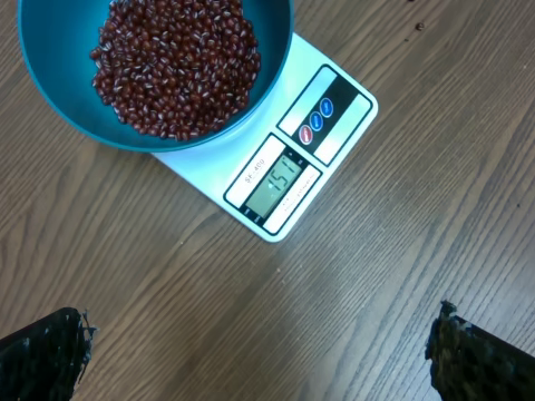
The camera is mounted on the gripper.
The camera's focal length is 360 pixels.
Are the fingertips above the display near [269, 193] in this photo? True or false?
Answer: False
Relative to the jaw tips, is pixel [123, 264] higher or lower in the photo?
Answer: Higher
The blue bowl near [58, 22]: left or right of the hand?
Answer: left
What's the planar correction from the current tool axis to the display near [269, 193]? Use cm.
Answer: right: 0.5; down: 5.4
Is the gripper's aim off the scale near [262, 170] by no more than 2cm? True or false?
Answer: False
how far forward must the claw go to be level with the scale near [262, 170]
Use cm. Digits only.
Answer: 20.9
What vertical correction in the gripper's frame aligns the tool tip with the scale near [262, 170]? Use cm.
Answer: down: 3.7
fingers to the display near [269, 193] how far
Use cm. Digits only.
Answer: 20.9
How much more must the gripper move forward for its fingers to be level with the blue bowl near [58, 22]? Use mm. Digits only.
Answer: 203
